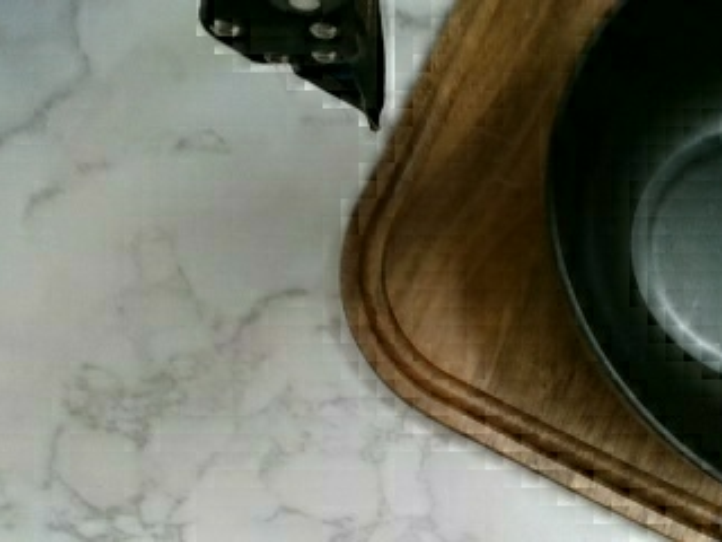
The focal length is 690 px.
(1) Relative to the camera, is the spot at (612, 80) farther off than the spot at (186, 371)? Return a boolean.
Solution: False
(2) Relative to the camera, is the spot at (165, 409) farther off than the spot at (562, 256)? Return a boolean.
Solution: True
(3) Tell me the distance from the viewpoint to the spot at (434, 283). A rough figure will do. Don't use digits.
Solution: Two hundred forty-two millimetres
